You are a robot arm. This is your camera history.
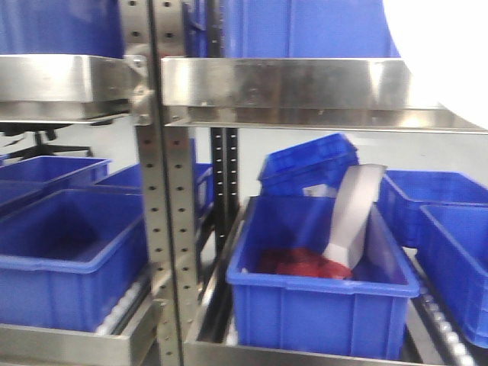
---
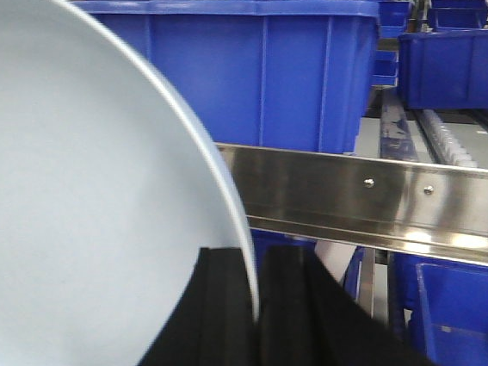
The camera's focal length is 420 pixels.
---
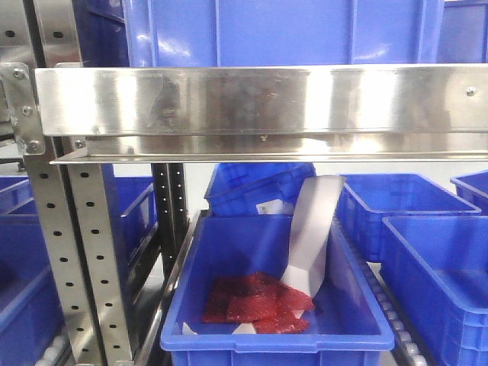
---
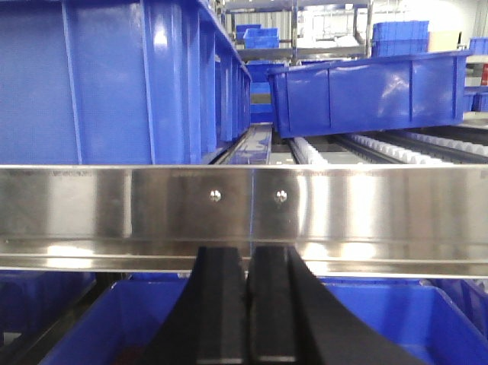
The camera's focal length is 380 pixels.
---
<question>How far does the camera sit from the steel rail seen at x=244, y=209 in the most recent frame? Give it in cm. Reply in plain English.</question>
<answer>Looking through the camera, the steel rail seen at x=244, y=209 in the most recent frame is about 32.3 cm away.</answer>
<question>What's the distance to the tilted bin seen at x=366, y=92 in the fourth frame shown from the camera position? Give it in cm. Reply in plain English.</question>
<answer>Along the camera's viewing axis, the tilted bin seen at x=366, y=92 in the fourth frame shown is 89.8 cm out.</answer>
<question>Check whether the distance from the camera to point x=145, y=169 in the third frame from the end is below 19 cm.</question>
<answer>Yes</answer>
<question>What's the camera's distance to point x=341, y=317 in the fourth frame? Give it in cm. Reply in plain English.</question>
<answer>The image puts point x=341, y=317 in the fourth frame at a depth of 7.6 cm.</answer>
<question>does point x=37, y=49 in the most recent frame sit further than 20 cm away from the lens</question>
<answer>Yes</answer>
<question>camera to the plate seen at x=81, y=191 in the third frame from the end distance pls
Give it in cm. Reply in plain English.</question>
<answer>The distance from the camera to the plate seen at x=81, y=191 in the third frame from the end is 14.9 cm.</answer>
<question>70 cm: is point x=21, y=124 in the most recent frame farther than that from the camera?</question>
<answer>No</answer>
